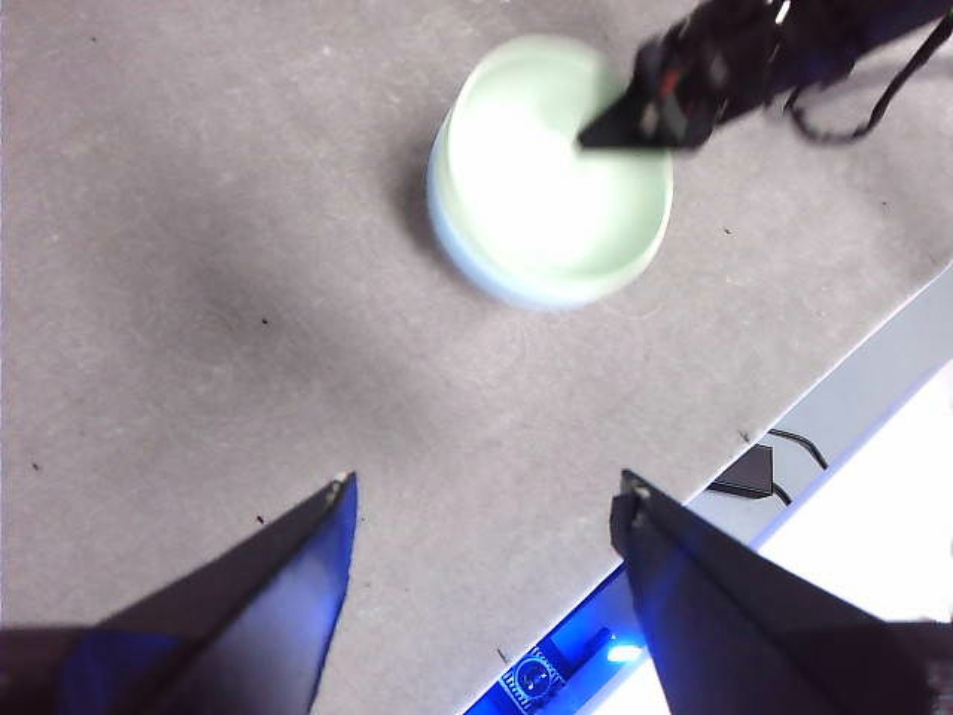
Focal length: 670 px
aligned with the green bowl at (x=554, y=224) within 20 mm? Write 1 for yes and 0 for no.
0
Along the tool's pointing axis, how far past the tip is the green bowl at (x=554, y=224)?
roughly 31.2 cm
